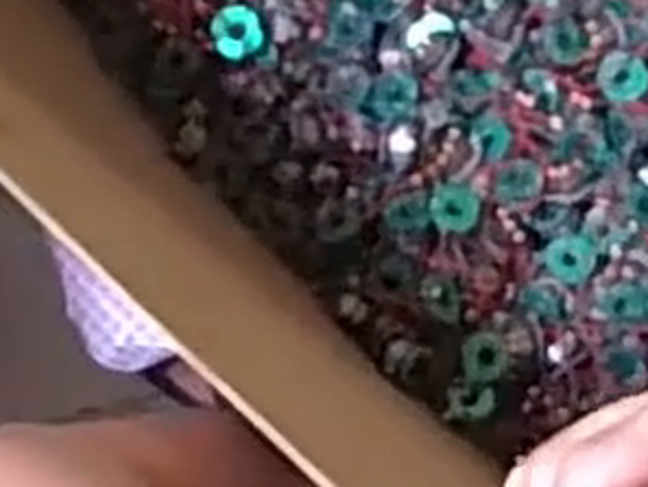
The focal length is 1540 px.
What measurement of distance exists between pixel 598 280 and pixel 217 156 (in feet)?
0.879

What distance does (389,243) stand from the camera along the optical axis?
3.288 feet

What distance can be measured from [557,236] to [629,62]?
12.4cm

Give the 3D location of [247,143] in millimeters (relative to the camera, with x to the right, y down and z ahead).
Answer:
(-49, -66, 1044)

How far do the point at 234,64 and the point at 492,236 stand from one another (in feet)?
0.683

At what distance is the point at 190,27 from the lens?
105.6 cm

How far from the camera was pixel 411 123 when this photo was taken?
1009mm

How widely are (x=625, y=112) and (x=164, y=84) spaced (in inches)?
12.19

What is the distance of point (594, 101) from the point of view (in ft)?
3.300

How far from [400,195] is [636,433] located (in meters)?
0.706

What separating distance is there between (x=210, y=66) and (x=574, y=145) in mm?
250

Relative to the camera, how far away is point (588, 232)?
1003mm

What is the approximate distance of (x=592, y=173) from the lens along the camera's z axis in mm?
1003

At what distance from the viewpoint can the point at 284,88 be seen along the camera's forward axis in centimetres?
104.6

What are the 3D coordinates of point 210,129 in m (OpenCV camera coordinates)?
(-0.074, -0.075, 1.046)

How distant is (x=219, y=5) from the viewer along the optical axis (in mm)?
1058

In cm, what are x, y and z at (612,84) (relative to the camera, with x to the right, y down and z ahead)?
(19.0, -10.5, 100.5)

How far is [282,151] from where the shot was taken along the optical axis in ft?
3.403

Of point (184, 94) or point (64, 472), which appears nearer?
point (64, 472)
